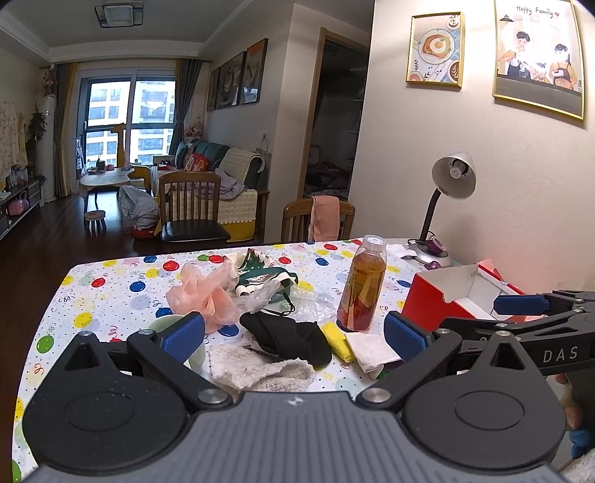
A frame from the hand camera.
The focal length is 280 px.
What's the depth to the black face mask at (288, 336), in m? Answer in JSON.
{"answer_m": 0.376}

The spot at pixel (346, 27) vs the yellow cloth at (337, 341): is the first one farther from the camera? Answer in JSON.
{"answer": true}

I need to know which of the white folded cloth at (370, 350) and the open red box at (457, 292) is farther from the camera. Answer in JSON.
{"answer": "open red box"}

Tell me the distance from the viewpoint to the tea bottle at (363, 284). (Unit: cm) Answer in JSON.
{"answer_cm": 46.2}

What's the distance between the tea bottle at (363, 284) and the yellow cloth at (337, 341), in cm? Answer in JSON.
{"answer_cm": 10.7}

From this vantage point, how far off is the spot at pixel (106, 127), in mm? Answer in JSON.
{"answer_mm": 3492}

